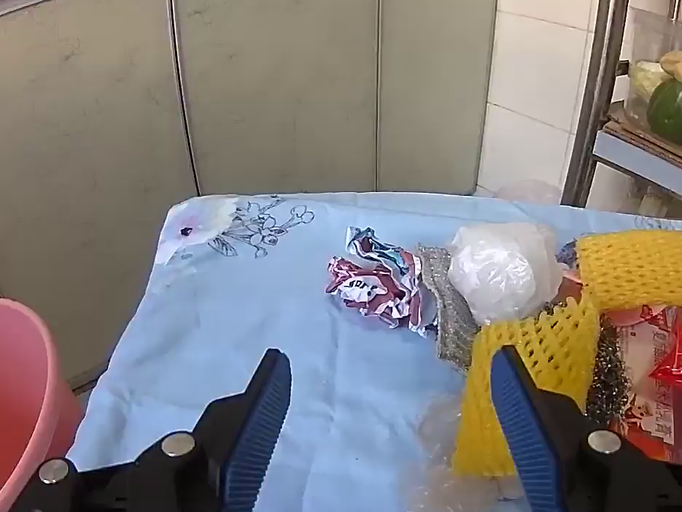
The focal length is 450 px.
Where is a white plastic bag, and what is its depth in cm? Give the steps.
Location: (496, 274)
Endpoints: (449, 280), (557, 260)
Span in the image = √((557 - 449)² + (280 - 260)²) = 110 px
Actual span ≈ 5.6 cm
Depth = focal length × actual span / span in the image = 450 × 5.6 / 110 = 22.9 cm
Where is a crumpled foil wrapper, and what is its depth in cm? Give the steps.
Location: (376, 285)
Endpoints: (369, 316), (408, 250)
Span in the image = √((408 - 369)² + (316 - 250)²) = 77 px
Actual span ≈ 4.4 cm
Depth = focal length × actual span / span in the image = 450 × 4.4 / 77 = 25.7 cm
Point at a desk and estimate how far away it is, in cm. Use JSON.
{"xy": [222, 333], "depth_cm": 26.6}
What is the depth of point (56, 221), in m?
0.54
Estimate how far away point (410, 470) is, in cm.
20.1
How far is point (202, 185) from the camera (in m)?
0.70
